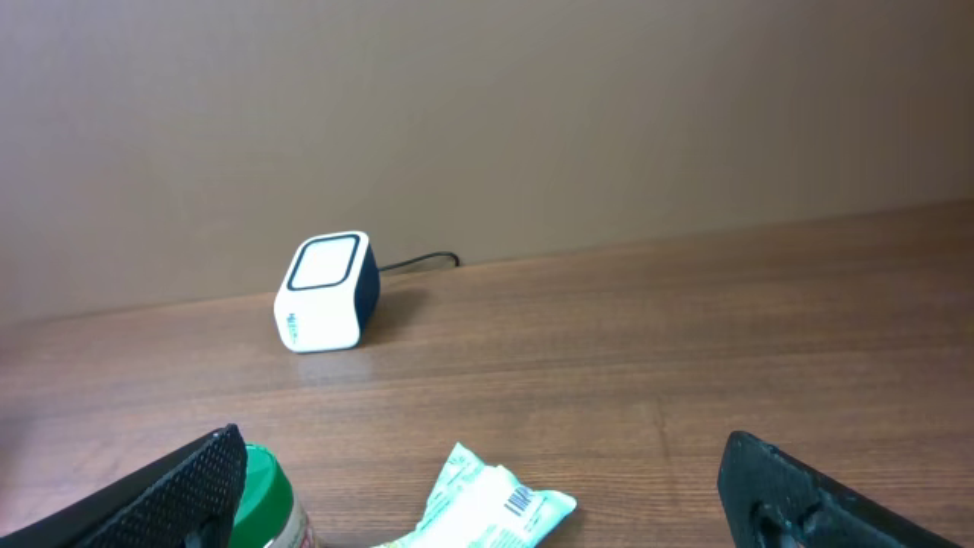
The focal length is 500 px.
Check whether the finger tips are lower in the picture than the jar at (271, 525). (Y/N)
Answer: N.
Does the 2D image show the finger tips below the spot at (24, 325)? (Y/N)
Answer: Y.
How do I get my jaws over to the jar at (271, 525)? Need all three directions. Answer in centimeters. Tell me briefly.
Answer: You'd move 10.0 cm to the left, 13.3 cm down and 8.8 cm forward.
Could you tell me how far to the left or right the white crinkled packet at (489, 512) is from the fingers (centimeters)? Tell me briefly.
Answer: My estimate is 0.3 cm to the right.
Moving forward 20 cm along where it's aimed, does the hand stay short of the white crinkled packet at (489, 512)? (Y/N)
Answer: N
